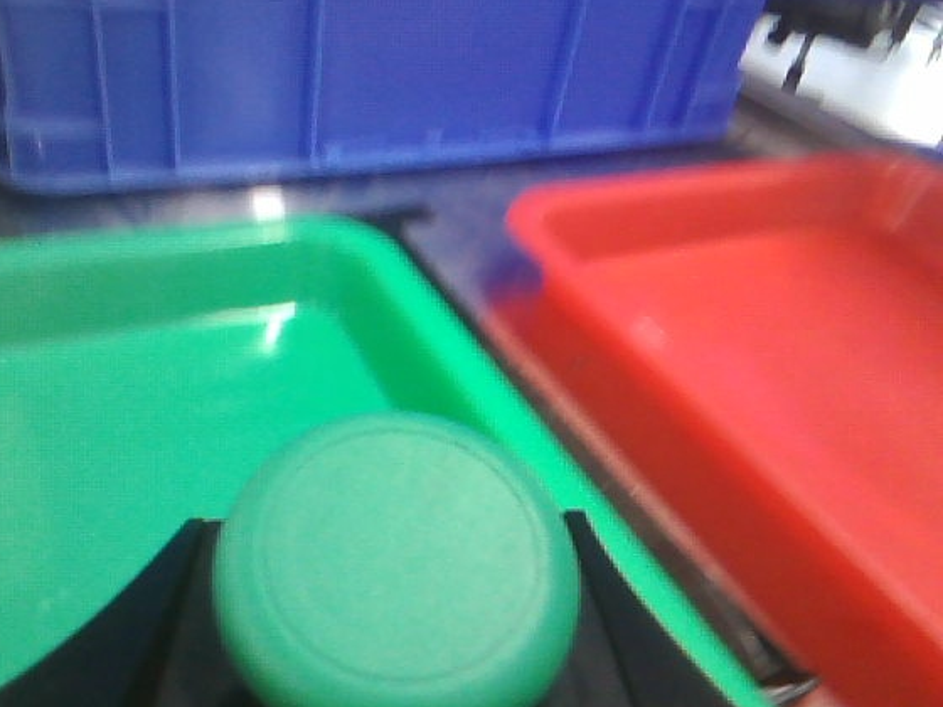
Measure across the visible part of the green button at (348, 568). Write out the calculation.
Real span ~ 3.4 cm
Opposite edges: (229, 523), (566, 652)
Span in pixels = sqrt((566 - 229)**2 + (652 - 523)**2) = 361 px
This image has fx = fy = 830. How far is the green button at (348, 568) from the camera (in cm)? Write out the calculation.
Depth = focal length * real span / span in pixels = 830 * 3.4 / 361 = 7.8 cm
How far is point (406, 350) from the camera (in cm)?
27.4
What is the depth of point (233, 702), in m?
0.082
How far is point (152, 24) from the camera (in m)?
0.339
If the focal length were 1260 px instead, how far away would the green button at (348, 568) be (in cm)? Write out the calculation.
Depth = focal length * real span / span in pixels = 1260 * 3.4 / 361 = 11.9 cm
